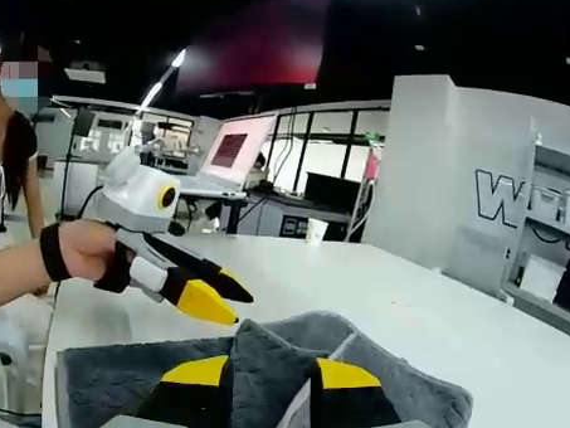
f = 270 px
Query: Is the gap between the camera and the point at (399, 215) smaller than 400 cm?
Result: yep
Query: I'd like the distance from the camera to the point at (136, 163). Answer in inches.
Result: approx. 8.9 in
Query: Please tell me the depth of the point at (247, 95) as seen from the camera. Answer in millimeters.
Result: approx. 740 mm
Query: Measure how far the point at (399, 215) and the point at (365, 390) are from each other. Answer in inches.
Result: approx. 107.1 in
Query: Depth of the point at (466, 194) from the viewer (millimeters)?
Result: approx. 2232 mm
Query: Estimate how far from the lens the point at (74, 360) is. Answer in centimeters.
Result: approx. 14.2 cm
